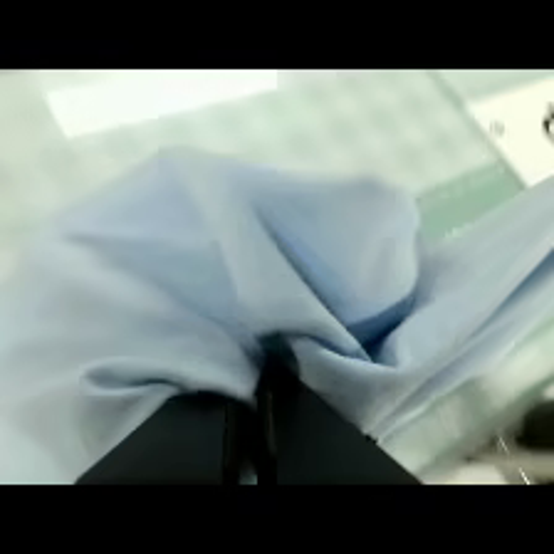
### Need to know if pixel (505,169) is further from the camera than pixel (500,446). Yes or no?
yes

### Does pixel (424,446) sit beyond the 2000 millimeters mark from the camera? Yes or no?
no

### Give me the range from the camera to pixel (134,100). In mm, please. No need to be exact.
Looks like 739 millimeters.

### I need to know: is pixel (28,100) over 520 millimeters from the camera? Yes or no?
yes

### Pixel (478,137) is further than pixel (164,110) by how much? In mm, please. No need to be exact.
Close to 124 millimeters.

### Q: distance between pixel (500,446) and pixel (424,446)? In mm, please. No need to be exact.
Best guess: 92 millimeters.

